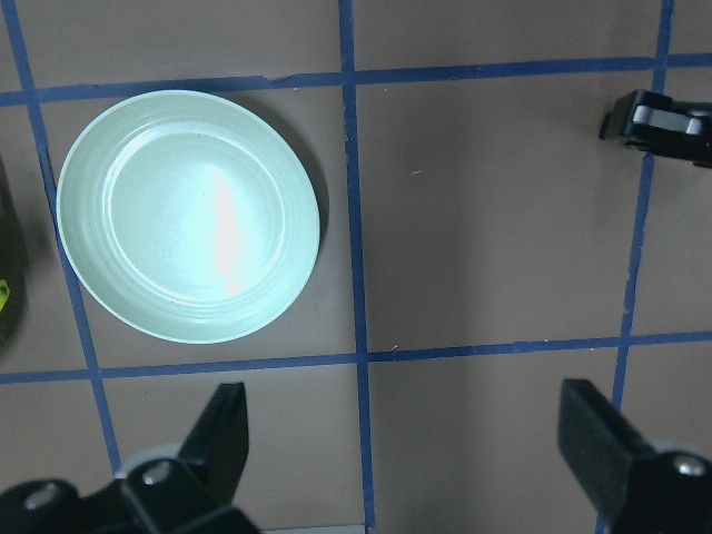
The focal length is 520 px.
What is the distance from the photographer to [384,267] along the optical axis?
444 mm

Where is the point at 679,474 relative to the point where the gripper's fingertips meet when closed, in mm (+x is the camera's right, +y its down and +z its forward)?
(47, 1, -62)

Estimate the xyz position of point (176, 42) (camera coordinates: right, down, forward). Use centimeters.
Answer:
(-13.9, -16.4, 38.3)

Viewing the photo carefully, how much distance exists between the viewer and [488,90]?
401 mm

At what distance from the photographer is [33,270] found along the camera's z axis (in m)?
0.43

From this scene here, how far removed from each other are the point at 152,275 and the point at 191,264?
34mm

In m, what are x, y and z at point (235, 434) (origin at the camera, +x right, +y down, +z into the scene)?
(-0.032, 0.042, 0.130)

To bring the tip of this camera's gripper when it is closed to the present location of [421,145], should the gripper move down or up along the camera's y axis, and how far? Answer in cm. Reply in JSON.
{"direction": "up", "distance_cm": 13.4}

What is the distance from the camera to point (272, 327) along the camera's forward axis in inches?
18.04

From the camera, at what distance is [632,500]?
9.0 centimetres

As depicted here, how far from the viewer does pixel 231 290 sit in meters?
0.44

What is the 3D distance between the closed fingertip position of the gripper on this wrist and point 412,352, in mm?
316

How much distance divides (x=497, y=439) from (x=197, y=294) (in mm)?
314

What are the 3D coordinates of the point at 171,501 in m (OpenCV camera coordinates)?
(-0.034, 0.041, 0.091)

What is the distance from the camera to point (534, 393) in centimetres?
49.0

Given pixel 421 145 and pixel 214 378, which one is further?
pixel 214 378

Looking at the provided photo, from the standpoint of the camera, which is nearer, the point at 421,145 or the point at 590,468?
the point at 590,468

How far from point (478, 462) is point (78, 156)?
0.44 meters

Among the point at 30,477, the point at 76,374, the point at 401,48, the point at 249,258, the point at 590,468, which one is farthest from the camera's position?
the point at 30,477

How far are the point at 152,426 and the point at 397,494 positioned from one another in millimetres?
247

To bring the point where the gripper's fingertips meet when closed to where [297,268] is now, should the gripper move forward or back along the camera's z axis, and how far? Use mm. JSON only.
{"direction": "forward", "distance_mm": 262}

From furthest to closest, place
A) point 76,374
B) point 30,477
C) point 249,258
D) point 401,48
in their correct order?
point 30,477, point 76,374, point 249,258, point 401,48

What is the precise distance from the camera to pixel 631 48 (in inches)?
15.57

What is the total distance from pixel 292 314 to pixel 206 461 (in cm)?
34.7

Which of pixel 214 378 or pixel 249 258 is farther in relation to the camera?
pixel 214 378

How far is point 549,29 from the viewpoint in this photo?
1.277 feet

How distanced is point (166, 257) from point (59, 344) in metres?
0.13
